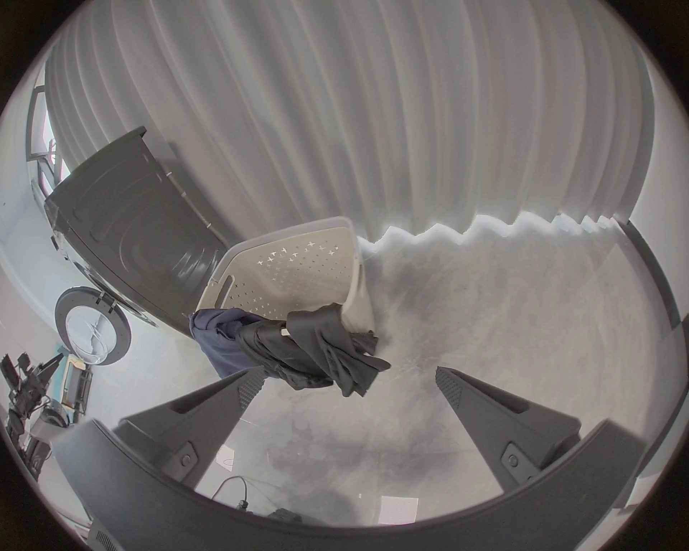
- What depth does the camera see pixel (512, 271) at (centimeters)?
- The depth is 54.9 centimeters.
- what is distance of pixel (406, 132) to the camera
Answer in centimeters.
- Around 46.1 centimeters.
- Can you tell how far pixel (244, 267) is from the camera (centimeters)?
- About 51.4 centimeters.
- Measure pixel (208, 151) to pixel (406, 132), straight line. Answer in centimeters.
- ~74.6 centimeters
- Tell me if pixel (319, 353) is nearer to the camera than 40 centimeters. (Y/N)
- Y.
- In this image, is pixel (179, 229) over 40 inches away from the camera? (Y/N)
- N.
